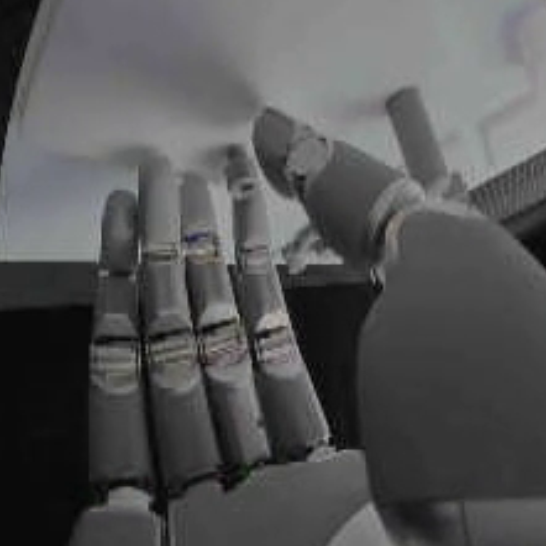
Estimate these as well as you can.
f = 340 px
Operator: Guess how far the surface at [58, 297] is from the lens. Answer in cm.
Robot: ~25.9cm
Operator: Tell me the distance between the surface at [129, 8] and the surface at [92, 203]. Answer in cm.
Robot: ~9.4cm
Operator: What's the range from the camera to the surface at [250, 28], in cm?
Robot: ~8.6cm
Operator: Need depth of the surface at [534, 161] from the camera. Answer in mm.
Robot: ~309mm
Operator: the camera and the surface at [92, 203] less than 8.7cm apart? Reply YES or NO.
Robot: NO
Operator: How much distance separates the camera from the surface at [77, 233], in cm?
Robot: ~16.9cm
